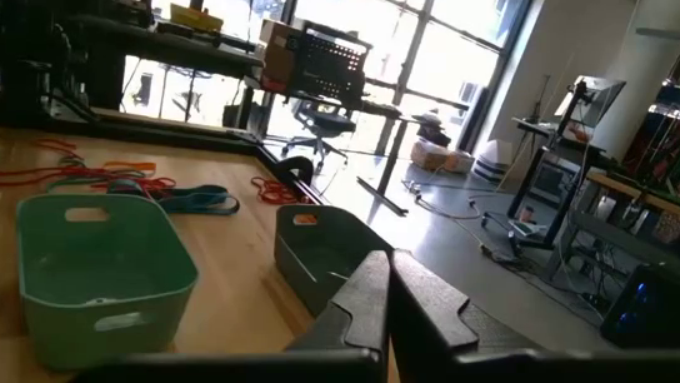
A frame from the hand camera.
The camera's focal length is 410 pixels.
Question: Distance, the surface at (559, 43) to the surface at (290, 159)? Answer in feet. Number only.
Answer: 17.7

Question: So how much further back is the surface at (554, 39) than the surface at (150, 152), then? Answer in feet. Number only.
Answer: 14.0

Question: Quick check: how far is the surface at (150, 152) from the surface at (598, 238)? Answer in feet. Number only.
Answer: 9.6

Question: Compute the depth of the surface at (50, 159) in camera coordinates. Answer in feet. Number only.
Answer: 1.8

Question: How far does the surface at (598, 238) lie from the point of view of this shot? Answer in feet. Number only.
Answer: 8.9

